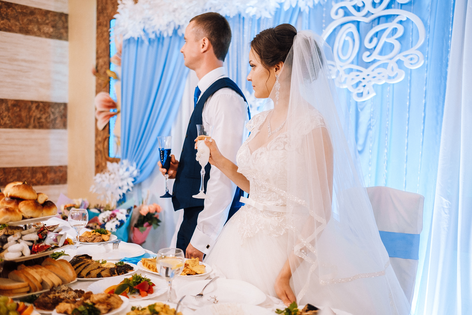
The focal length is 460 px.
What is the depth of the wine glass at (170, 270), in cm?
143.0
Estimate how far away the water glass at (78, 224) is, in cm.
202.0
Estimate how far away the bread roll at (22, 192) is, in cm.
147.0
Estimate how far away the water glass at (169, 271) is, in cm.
143.0
